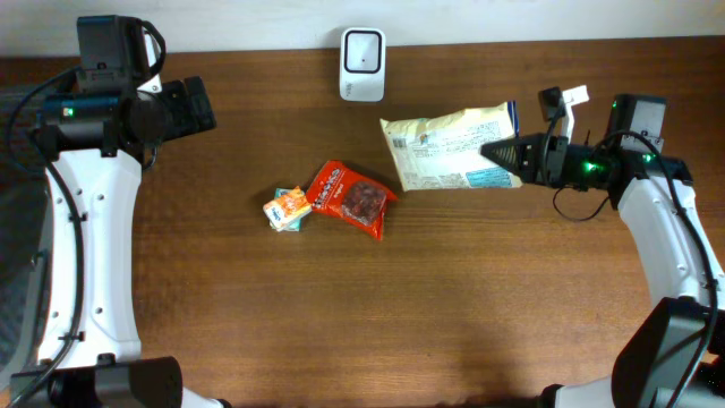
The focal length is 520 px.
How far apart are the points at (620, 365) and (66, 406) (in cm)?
50.4
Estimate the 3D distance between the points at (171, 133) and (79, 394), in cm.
31.1
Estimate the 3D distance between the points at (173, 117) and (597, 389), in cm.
58.6
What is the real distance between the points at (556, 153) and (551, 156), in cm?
0.8
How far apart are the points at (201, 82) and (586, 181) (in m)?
0.510
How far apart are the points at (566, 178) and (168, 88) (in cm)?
51.5
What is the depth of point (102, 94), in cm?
45.1
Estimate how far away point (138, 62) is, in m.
0.520
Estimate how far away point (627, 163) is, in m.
0.589
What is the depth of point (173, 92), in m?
0.621
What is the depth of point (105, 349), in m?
0.399
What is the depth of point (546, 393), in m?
0.725
